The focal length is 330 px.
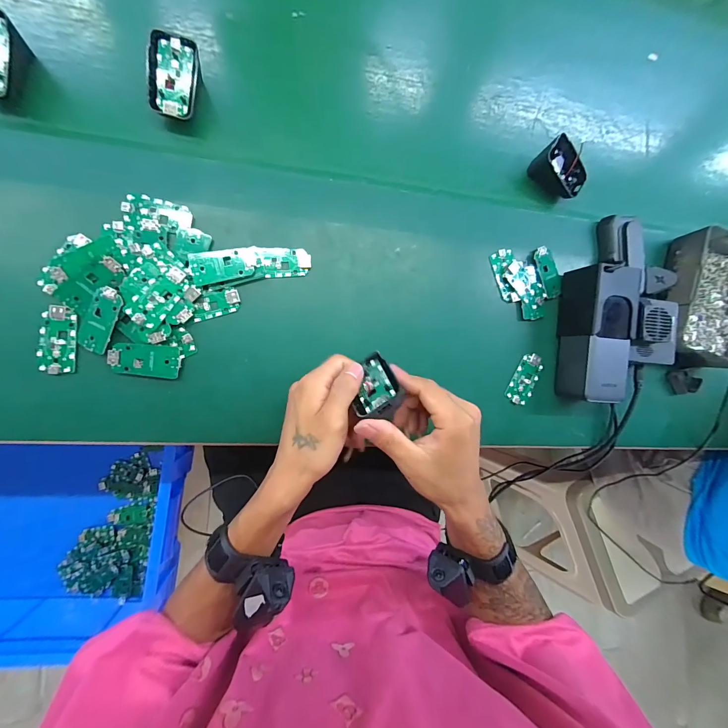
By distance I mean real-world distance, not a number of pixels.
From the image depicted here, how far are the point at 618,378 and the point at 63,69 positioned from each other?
68.0cm

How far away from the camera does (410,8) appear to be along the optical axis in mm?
658

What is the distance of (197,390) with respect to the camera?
338 mm

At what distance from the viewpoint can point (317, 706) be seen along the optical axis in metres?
0.236

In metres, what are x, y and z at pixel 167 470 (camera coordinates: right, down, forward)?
(-0.335, 0.182, 0.555)

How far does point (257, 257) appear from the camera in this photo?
13.44 inches

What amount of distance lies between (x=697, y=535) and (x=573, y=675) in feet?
1.471

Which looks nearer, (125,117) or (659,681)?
(125,117)

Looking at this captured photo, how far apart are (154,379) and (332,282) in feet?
0.683

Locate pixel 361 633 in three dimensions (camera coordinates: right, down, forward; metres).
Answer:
(-0.003, 0.274, 0.331)

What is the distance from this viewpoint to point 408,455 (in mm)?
264

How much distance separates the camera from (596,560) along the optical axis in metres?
0.713

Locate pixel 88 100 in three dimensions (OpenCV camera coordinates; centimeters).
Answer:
(-29.1, -27.8, 34.3)

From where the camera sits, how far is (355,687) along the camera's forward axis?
255 mm

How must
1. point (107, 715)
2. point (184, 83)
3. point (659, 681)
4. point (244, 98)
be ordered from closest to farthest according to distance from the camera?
point (107, 715) → point (184, 83) → point (244, 98) → point (659, 681)

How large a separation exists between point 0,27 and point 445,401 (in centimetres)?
51.6

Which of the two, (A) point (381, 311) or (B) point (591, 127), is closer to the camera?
(A) point (381, 311)

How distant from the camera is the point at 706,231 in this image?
0.403 metres

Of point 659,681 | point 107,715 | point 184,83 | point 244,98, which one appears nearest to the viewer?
point 107,715

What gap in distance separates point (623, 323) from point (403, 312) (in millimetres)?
250

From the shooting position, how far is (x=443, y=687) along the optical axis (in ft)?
0.845

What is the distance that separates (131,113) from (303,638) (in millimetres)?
580

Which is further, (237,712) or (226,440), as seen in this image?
(226,440)
